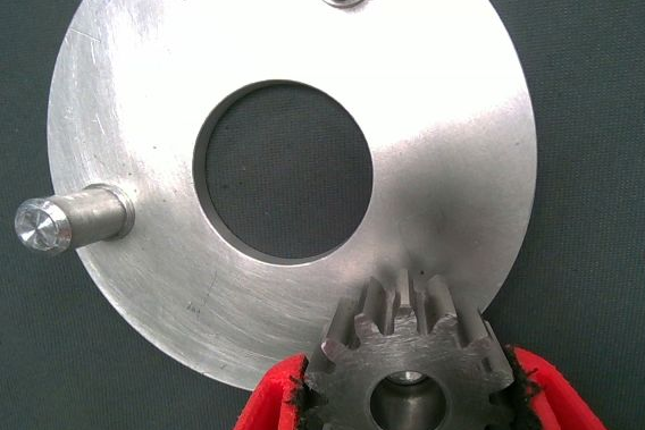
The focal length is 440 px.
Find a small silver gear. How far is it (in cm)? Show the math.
Pixel: (407, 368)
Opposite edges: (317, 404), (507, 362)
Span in pixels = √((507 - 317)² + (404 - 362)²) = 195 px
Actual span ≈ 3.8 cm
Depth = focal length × actual span / span in pixels = 440 × 3.8 / 195 = 8.6 cm
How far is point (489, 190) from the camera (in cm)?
11.5
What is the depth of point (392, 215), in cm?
11.9
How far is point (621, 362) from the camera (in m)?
0.132
